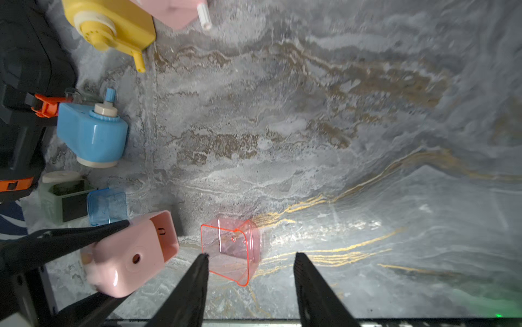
Question: Test item: indicate whether the pink sharpener at pixel x=126, y=259 is located left or right of the gripper.
Answer: left

Question: How much further along its pointing direction must the tool tip go to reach the level of the pink sharpener at pixel x=126, y=259 in cm? Round it. Just the number.
Answer: 5

